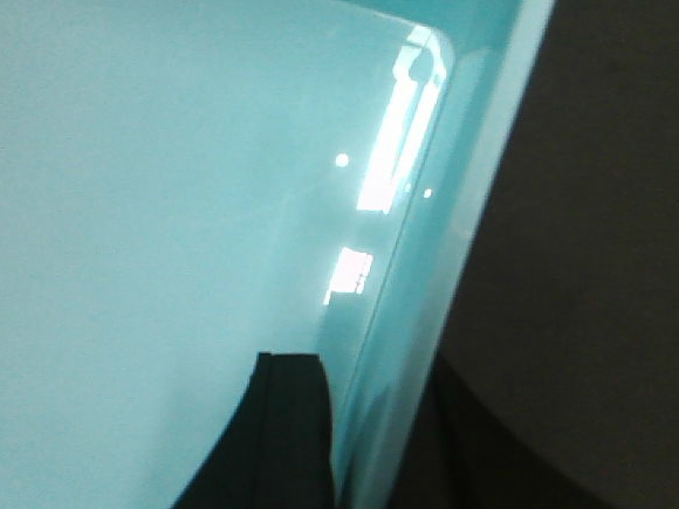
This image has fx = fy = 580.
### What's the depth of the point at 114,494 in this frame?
Around 19.2 cm.

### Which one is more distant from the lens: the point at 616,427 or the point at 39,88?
The point at 616,427.

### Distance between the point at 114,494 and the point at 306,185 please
Around 11.8 cm.

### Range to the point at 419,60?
Around 18.0 cm.

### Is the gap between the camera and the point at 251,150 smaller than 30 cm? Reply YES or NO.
YES.

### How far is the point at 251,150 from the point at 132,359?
Around 7.8 cm.

